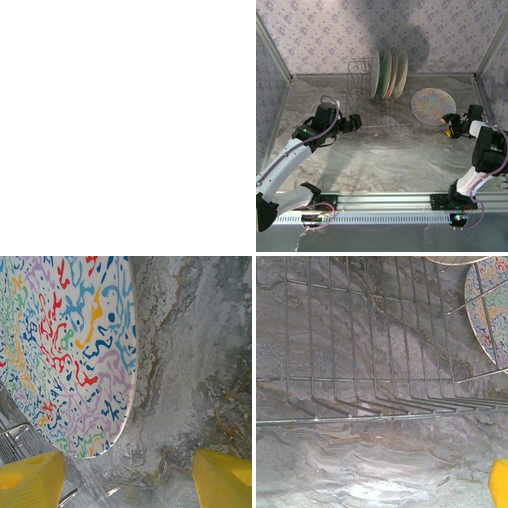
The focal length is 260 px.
<question>What's the camera depth reading for pixel (288, 444) (metres)? Roughly is fine. Number only.</question>
<answer>0.26</answer>
<question>how far away is pixel (322, 400) from pixel (477, 502)
(Unit: metres) Roughly is fine. Number only.</question>
<answer>0.27</answer>
<question>I'd like the distance from the camera to pixel (305, 263). (Unit: metres) Roughly is fine. Number only.</question>
<answer>0.32</answer>
<question>Please verify whether the lens is less than 0.7 metres from pixel (296, 273). Reply YES or NO.</question>
<answer>YES</answer>
<question>Which is farther from the spot the photo was taken from, pixel (477, 502) or pixel (329, 412)?</question>
<answer>pixel (477, 502)</answer>
<question>Pixel (284, 285) is how far from pixel (305, 263) (metres)? Roughly is fine. Number only.</question>
<answer>0.05</answer>
